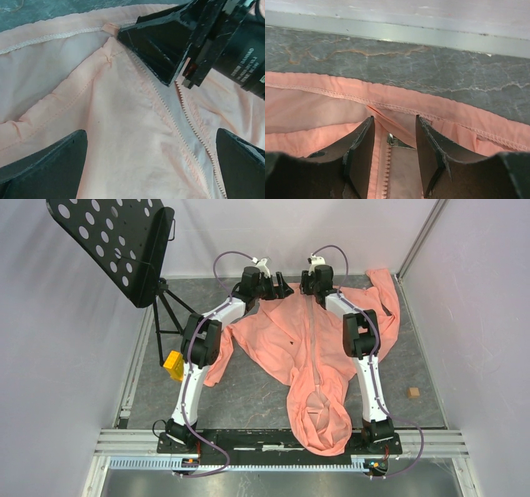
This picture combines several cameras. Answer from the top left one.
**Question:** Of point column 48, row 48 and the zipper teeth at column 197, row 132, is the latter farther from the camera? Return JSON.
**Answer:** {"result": true}

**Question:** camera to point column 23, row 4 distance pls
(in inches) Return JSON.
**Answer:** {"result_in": 8.6}

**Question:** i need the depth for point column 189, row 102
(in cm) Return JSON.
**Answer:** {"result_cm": 29.4}

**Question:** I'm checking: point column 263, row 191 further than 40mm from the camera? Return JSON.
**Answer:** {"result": true}

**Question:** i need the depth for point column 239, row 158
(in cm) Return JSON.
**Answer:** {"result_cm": 10.4}

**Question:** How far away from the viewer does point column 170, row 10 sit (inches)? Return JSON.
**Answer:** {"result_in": 9.3}

